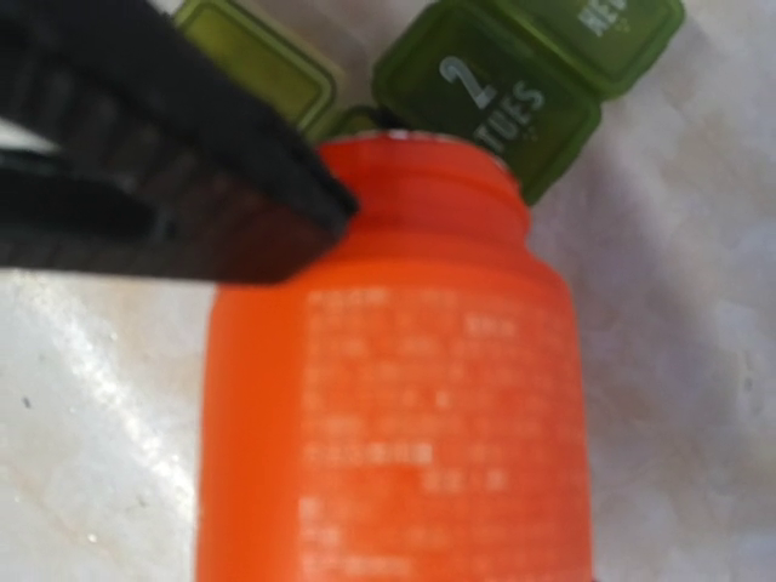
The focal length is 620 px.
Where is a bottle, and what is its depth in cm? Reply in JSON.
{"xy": [394, 418], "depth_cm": 5.9}
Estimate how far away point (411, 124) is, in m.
0.115
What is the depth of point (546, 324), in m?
0.069
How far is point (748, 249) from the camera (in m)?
0.141
